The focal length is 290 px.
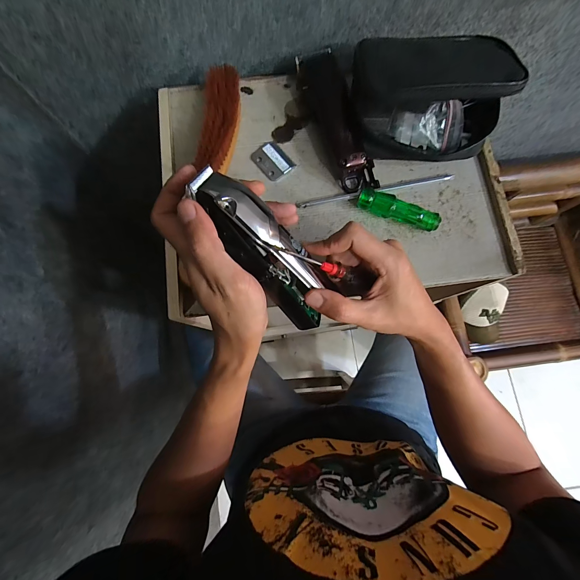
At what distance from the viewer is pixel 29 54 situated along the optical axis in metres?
0.348

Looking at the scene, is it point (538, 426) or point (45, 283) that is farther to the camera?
point (538, 426)

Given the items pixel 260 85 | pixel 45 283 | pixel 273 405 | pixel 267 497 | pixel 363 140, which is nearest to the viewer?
pixel 267 497

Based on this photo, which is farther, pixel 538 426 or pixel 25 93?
pixel 538 426

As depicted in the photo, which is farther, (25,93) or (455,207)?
(25,93)

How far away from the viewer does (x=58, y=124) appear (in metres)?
0.444

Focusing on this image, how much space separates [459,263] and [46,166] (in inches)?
24.97

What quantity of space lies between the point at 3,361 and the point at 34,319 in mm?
69

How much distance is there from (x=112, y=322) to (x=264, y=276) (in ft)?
1.561

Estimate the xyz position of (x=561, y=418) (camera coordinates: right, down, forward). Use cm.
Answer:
(121.5, 57.7, 131.4)

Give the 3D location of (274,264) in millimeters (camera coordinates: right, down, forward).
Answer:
(-13, -22, 253)

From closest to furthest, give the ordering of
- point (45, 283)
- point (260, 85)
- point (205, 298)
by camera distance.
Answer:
point (205, 298)
point (260, 85)
point (45, 283)

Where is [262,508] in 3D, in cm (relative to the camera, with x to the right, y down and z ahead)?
(-2.4, 19.5, 26.1)

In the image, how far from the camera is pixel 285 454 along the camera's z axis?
1.221ft

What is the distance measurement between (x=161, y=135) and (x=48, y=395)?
38.6 cm

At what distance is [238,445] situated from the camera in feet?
1.722

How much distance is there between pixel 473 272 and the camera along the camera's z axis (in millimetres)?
333

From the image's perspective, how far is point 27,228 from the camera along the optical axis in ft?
1.401

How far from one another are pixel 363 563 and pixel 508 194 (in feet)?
2.557

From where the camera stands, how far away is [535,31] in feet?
1.283

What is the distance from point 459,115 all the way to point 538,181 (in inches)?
19.49

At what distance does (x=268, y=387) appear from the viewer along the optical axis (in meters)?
0.615

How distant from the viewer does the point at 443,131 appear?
1.043 ft
